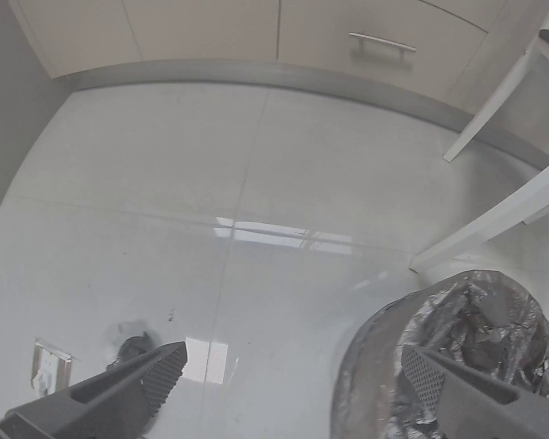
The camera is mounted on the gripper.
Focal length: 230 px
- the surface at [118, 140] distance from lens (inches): 21
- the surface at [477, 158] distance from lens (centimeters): 56
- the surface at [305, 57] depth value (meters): 0.49
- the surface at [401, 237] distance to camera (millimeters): 442
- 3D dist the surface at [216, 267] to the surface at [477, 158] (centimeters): 80
